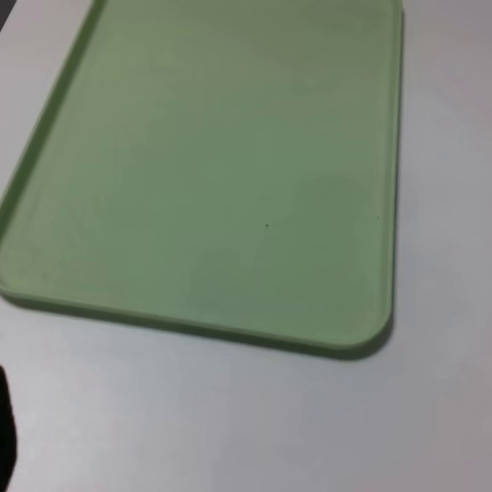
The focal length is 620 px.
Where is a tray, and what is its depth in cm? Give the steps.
Position in the image: (202, 185)
Endpoints: (18, 166), (395, 179)
Apparent span = sqrt((395 - 18)^2 + (179 - 166)^2) = 377 px
Physical span: about 27.1 cm
Depth = focal length * physical span / apparent span = 620 * 27.1 / 377 = 44.6 cm
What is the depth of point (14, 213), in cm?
42.8
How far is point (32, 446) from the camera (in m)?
0.345
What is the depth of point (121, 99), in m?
0.492
